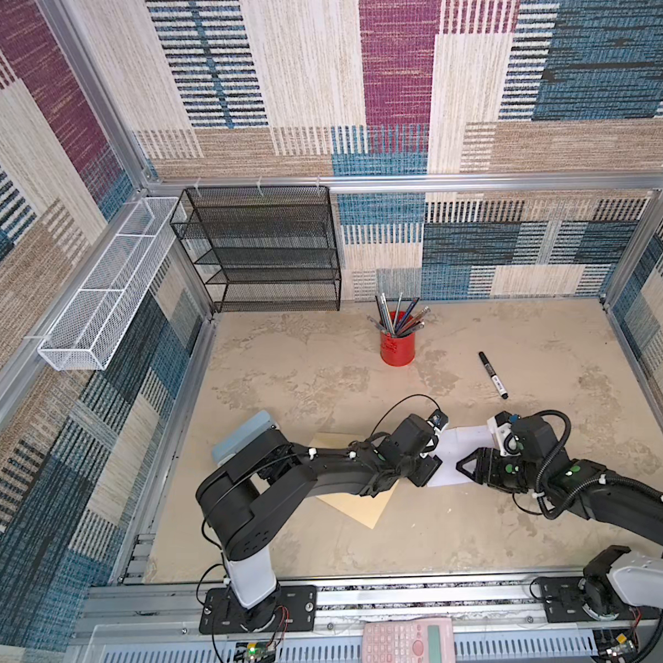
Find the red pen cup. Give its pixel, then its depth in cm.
(396, 350), 103.6 cm
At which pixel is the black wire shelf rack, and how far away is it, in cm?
(252, 248), 110.5 cm
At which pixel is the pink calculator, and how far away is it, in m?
(404, 641), 0.707 m
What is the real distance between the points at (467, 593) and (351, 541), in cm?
23.9
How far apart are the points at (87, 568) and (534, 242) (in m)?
1.216
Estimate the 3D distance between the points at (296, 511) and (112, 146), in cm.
83.8
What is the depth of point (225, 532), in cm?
46.5
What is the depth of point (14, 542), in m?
0.625
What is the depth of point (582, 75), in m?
0.803
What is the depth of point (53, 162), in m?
0.705
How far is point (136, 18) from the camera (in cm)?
71.8
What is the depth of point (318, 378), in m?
1.067
